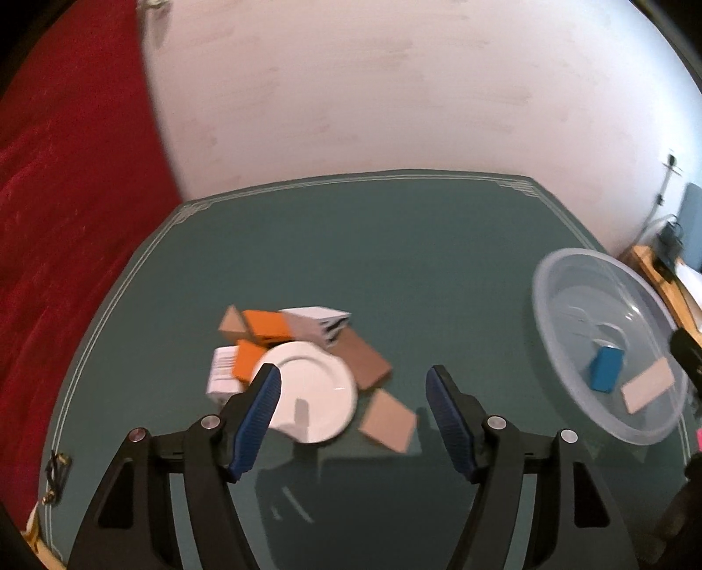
The orange box @ (265,327) and pixel (492,242) are 27.2 centimetres apart.
Out of pixel (333,291) and the brown box @ (361,361), the one further from the camera is pixel (333,291).
In camera coordinates, the green table @ (395,245) has a depth of 30.3 centimetres.
Measured from the camera, the farther of the white plate @ (306,390) and pixel (203,298) is pixel (203,298).
Seen from the camera, the orange box @ (265,327) lies at a depth of 19.1 centimetres.
